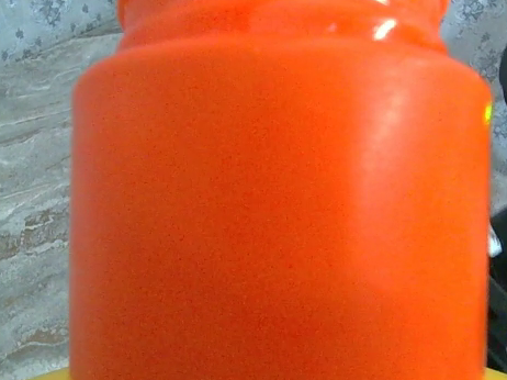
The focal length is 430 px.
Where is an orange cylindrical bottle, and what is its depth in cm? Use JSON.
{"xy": [280, 179], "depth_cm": 4.4}
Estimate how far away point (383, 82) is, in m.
0.045
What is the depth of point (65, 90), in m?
0.509
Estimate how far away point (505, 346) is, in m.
0.200
